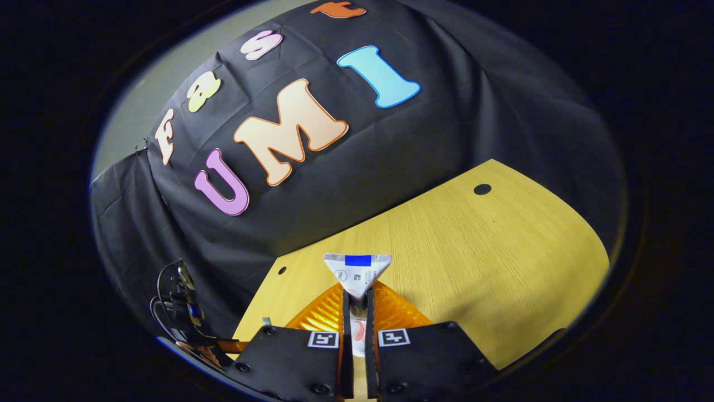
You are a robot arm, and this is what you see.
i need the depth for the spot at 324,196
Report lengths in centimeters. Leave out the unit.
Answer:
59.1
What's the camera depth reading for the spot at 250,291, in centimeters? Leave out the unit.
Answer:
71.4
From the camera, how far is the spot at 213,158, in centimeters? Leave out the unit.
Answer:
49.4
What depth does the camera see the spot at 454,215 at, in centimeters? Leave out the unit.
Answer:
40.5
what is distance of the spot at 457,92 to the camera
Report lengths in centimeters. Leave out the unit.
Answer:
41.0
